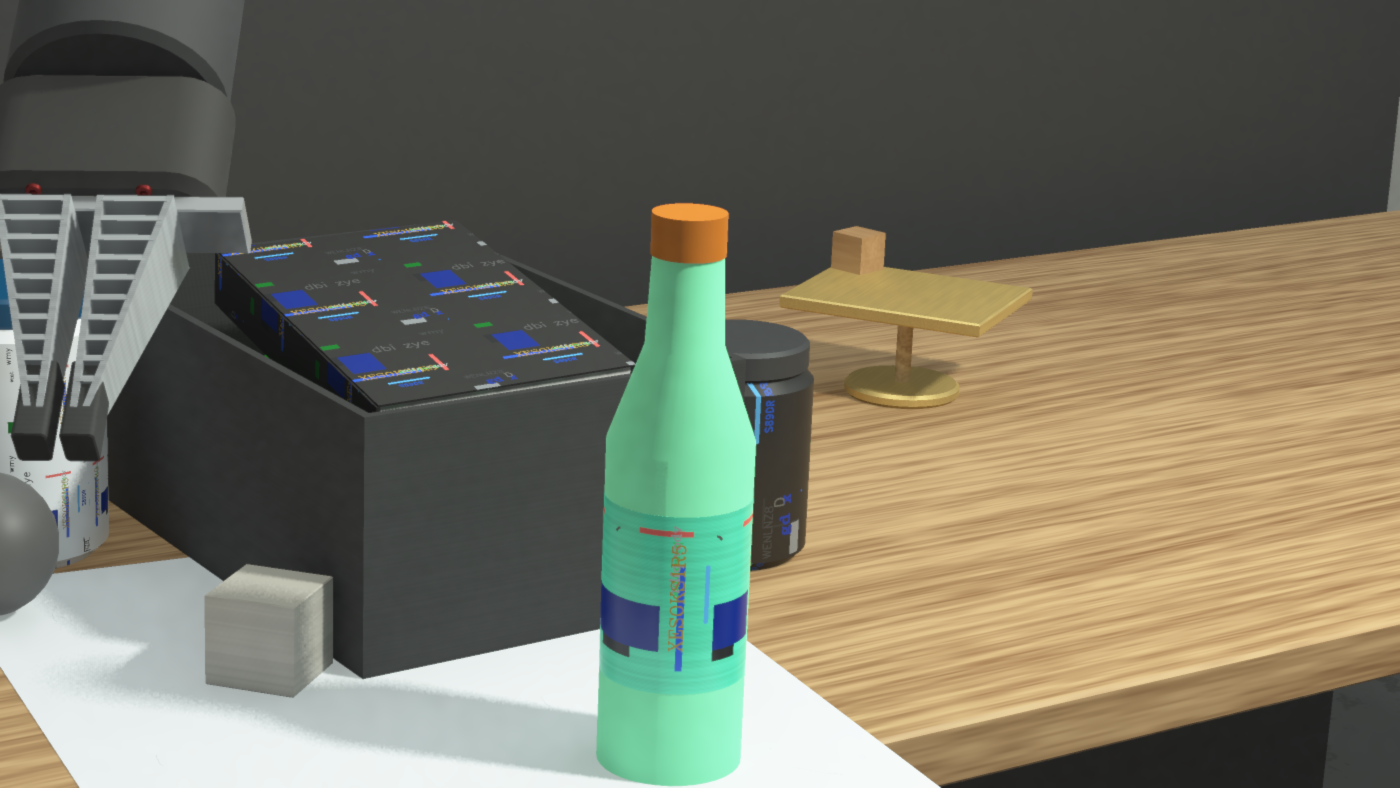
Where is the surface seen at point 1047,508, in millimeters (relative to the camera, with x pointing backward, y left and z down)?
(-1506, -184, 61)

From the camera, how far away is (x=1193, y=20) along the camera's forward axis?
216.7 centimetres

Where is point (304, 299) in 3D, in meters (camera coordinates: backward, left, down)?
(-1.358, 0.189, -0.045)

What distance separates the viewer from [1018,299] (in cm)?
168.0

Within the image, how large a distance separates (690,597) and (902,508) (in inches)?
15.23

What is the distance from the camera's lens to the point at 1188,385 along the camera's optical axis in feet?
5.718

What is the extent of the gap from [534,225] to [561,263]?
0.117 ft

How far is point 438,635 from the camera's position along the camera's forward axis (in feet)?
4.136

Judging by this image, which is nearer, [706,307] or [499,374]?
[706,307]

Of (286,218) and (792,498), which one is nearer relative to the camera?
(792,498)

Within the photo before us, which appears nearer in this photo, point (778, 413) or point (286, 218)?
point (778, 413)

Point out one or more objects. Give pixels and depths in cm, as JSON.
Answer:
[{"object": "cube", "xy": [268, 630], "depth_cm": 121.5}, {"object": "block", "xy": [858, 250], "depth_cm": 171.4}]

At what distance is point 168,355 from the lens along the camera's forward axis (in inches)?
53.95

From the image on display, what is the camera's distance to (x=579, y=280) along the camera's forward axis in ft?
6.319

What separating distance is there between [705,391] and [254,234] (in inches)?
28.94

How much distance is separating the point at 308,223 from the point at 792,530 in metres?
0.531

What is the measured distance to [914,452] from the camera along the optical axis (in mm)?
1591

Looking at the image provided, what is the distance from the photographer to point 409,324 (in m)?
1.342
